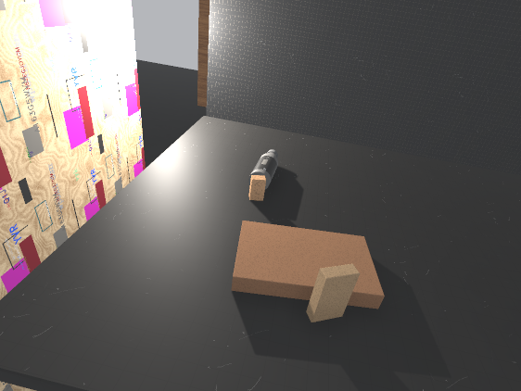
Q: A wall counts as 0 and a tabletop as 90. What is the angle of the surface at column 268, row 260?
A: 90°
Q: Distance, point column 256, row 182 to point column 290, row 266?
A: 23.1 cm
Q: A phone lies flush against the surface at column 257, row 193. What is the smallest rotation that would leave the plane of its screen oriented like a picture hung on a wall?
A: 0°
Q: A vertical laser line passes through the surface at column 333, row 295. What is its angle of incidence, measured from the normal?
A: 90°
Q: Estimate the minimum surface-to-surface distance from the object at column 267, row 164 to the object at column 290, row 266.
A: 15.6 cm
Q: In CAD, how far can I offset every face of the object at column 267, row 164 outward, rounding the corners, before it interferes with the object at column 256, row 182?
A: 1.8 cm
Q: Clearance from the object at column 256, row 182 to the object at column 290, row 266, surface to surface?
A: 11.5 cm
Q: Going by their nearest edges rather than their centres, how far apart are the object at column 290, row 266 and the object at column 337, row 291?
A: 0.4 cm
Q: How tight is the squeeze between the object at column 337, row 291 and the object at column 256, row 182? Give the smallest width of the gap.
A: 29.0 cm
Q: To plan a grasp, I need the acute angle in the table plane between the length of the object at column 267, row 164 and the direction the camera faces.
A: 9°
